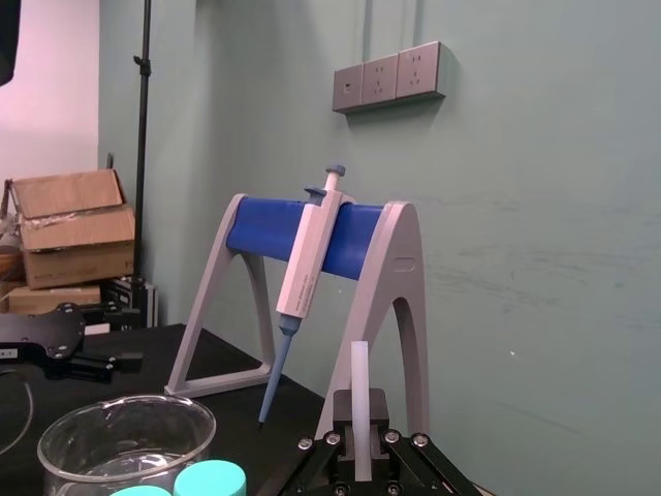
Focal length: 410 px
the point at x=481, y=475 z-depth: 687 millimetres.
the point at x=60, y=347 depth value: 360 millimetres.
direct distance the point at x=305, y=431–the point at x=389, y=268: 257 millimetres.
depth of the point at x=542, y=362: 619 millimetres.
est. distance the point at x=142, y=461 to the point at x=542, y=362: 571 millimetres.
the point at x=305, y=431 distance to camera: 475 millimetres.
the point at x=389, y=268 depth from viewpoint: 329 millimetres.
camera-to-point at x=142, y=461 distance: 261 millimetres.
